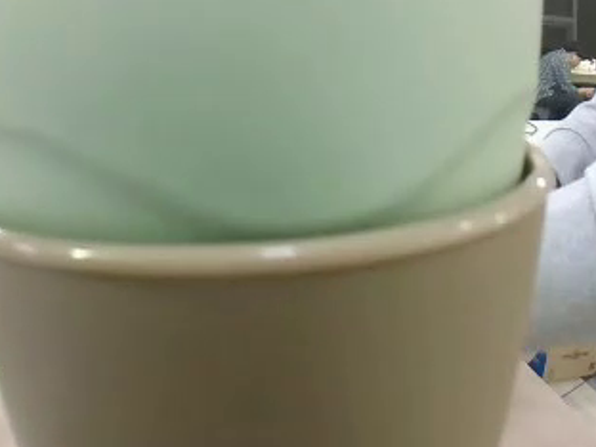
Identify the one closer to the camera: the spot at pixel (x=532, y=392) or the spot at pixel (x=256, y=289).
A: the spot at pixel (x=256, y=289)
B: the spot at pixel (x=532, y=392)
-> A
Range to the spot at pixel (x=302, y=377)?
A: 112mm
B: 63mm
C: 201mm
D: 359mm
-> B
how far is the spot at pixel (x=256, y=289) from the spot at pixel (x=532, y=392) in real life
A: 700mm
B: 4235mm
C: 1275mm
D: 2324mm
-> A
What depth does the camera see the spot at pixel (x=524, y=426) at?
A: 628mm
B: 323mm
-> A
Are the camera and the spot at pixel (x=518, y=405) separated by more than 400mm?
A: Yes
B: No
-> A
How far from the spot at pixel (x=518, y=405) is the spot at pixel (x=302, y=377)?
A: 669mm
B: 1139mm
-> A
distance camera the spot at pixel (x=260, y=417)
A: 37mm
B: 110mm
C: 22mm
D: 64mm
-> D
